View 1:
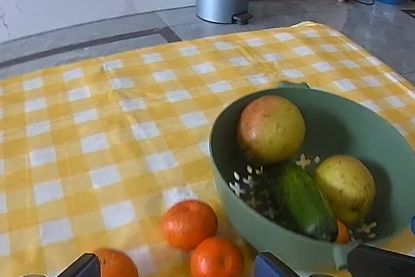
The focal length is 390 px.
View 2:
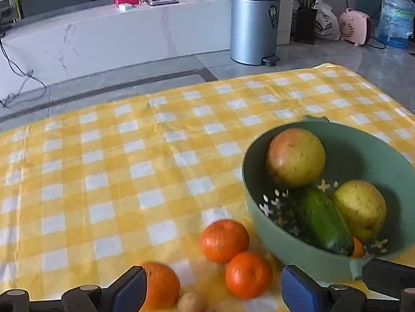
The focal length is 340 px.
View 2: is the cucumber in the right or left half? Right.
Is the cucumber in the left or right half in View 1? Right.
